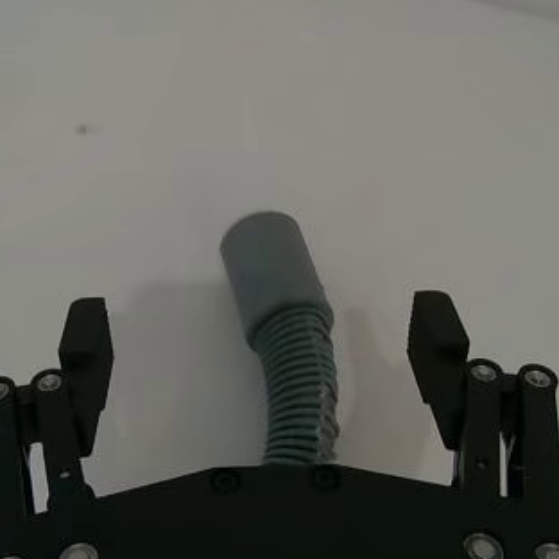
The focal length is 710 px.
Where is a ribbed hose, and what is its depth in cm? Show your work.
Position in the image: (291, 343)
Edge pixels: (268, 388), (336, 381)
Span in the image = √((336 − 268)² + (388 − 381)²) = 68 px
True span ≈ 1.7 cm
Depth = focal length × true span ÷ span in the image = 710 × 1.7 ÷ 68 = 17.8 cm
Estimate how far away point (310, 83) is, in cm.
28.0
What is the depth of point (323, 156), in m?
0.255
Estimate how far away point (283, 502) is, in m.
0.109
